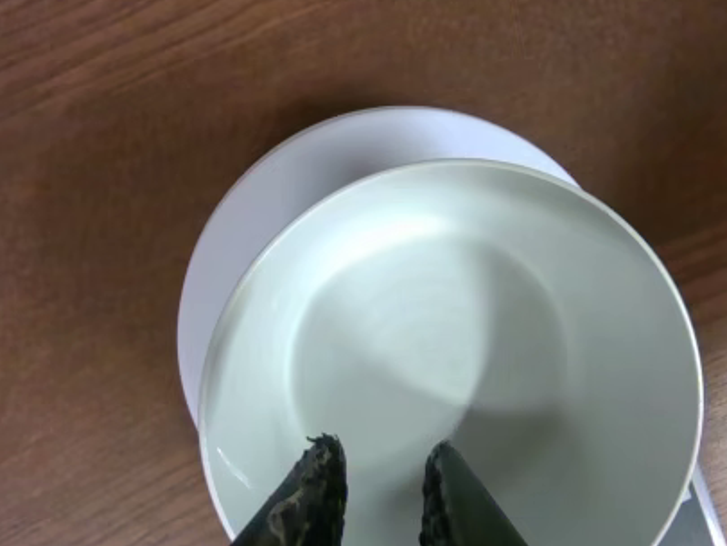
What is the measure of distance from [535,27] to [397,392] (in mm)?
144

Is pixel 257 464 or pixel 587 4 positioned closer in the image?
pixel 257 464

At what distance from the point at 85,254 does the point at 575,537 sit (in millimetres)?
187

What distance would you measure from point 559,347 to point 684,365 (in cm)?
4.6

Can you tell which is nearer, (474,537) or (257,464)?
(474,537)

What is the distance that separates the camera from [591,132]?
0.715 feet

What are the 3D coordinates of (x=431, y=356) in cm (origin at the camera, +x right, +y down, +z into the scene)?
(2.2, 2.6, 18.1)

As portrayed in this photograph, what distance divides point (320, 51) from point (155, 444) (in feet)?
0.52

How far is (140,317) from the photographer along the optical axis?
0.22 metres

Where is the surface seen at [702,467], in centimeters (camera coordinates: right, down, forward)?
(13.8, 7.9, 22.8)

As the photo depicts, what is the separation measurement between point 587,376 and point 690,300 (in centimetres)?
8.0

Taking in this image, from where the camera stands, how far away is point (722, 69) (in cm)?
21.8

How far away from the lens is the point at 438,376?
0.18 meters

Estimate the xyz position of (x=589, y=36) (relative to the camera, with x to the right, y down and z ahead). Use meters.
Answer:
(0.086, -0.090, 0.215)

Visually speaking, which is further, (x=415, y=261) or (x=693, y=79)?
(x=693, y=79)

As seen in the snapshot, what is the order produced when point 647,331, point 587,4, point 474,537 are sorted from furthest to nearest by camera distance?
1. point 587,4
2. point 647,331
3. point 474,537

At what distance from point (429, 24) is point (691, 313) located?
152 mm

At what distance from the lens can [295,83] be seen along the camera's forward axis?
0.21 meters

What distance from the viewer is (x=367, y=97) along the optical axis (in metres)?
0.21

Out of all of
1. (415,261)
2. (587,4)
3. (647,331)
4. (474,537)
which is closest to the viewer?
(474,537)

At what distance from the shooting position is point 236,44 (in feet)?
0.70

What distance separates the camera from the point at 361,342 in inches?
7.06

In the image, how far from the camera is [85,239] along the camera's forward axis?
215mm
